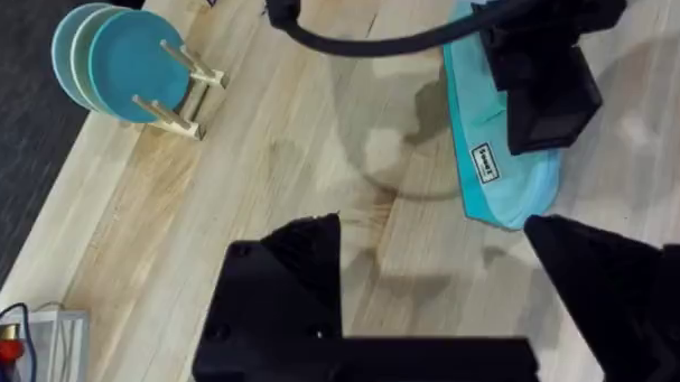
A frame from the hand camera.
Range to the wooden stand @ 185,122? Roughly 455 millimetres from the viewpoint.
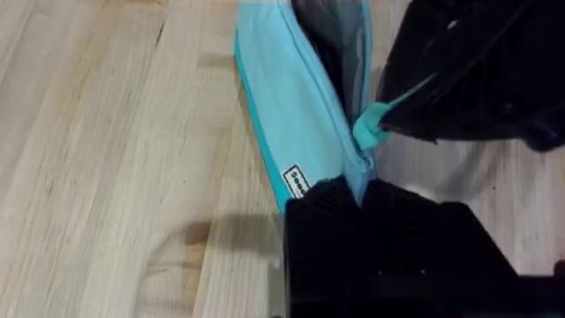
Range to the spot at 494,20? Roughly 105 millimetres from the viewpoint.
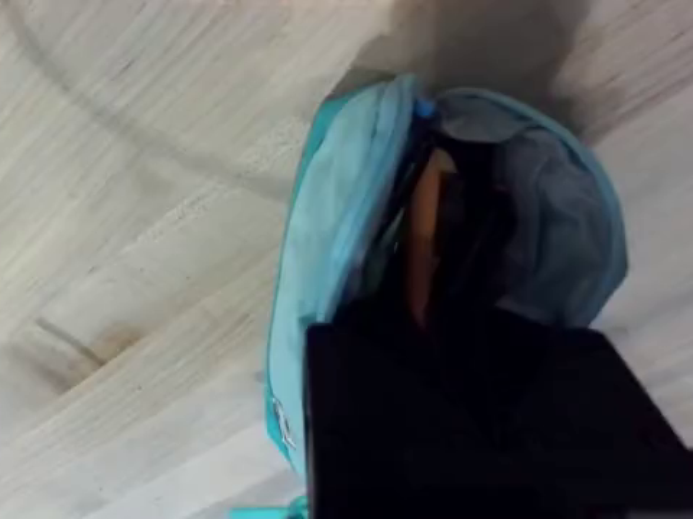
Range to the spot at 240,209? Roughly 244 millimetres from the viewpoint.
